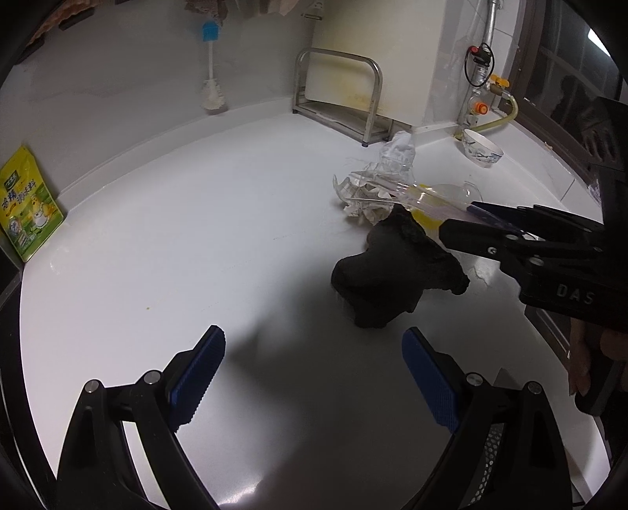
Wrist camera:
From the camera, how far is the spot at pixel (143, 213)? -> Roughly 25.8 centimeters from the viewpoint.
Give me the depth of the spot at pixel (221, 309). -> Close to 19.8 centimeters.
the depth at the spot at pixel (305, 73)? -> Roughly 40.1 centimeters.
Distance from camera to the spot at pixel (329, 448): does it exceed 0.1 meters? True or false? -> True
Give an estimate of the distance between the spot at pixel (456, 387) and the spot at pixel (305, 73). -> Somewhere around 56.7 centimeters.
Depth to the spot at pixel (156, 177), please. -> Approximately 30.6 centimeters.
